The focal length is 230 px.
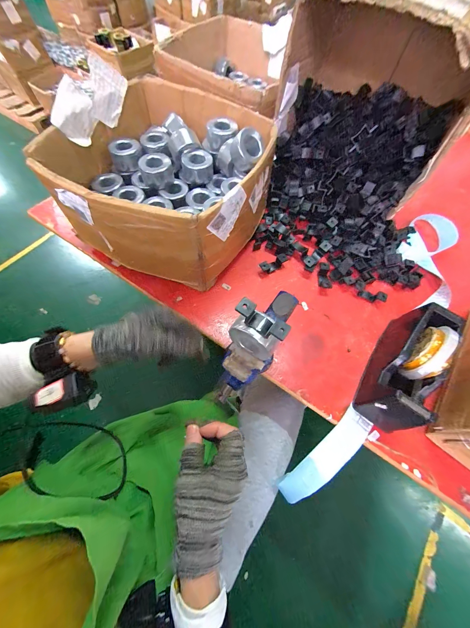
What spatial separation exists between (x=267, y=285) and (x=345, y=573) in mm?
1385

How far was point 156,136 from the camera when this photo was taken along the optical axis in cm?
50.3

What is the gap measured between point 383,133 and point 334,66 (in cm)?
18.9

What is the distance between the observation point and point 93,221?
38.0 centimetres

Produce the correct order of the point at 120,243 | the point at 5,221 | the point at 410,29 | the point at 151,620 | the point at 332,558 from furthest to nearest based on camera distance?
the point at 5,221 → the point at 332,558 → the point at 410,29 → the point at 120,243 → the point at 151,620

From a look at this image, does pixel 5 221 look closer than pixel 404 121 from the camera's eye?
No

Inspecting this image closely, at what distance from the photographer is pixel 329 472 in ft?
1.158

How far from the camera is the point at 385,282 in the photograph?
1.613 ft

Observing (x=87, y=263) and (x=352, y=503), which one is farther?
(x=87, y=263)

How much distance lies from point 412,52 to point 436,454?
0.756 metres

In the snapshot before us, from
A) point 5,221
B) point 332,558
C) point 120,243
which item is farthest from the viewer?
point 5,221

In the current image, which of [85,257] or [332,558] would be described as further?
[85,257]

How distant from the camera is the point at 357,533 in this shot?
41.27 inches

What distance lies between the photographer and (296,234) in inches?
21.35

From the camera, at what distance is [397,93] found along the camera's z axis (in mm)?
487

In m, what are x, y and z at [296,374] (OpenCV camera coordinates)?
(0.110, 0.108, 0.399)

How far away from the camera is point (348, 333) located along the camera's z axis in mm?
439

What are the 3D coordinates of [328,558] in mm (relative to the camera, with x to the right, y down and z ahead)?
(448, 1172, 1055)

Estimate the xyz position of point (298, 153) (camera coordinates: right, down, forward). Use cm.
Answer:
(14.8, -36.8, 53.3)

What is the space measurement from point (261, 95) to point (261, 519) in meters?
0.862

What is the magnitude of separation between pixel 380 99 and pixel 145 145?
511mm

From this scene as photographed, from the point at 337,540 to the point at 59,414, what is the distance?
4.639ft

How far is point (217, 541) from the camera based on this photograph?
0.738 feet
